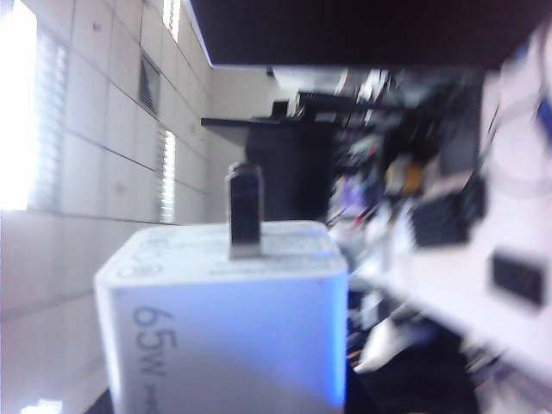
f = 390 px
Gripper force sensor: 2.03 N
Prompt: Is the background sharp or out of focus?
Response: Out of focus and blurry

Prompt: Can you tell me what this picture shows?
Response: A white, boxy object marked "65W" with a small black piece on top is seen close up in a sideways view of a blurry, cluttered room.

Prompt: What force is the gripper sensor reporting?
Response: 2.03 N

Prompt: Please determine how far apart the pale tiled wall at (96, 130) and the spot at (475, 99) are.
Response: That's roughly 2.73 m.

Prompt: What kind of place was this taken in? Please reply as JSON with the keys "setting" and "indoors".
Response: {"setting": "cluttered workspace", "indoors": true}

